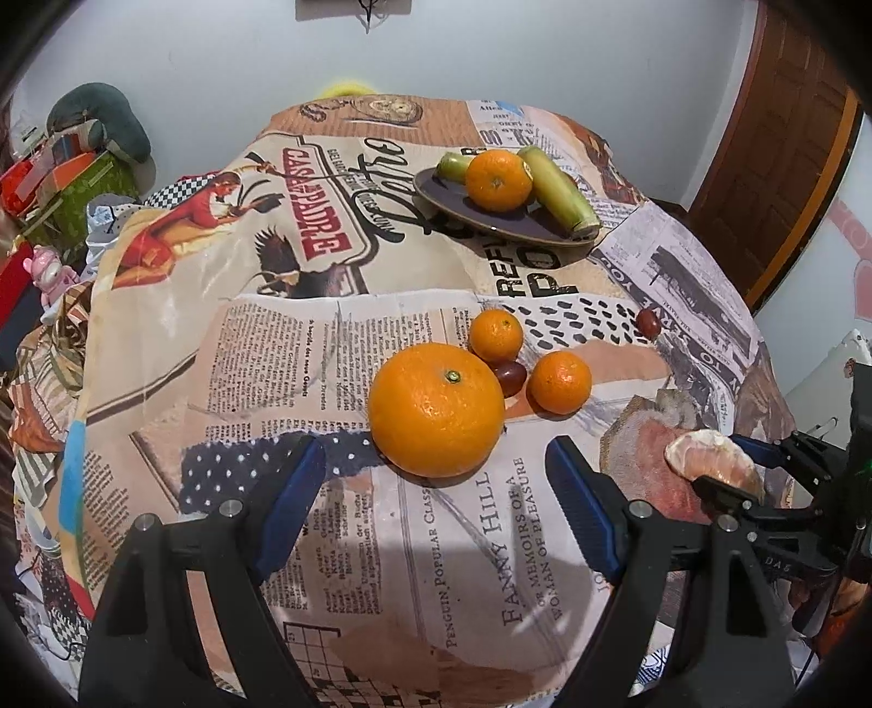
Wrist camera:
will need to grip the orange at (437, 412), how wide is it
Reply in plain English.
Somewhere near 6 cm.
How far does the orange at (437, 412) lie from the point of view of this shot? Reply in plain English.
The camera is 14 cm from the orange at (437, 412).
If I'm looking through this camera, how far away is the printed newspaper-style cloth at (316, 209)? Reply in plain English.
28 cm or so.
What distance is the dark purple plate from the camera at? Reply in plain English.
I'd estimate 31 cm.
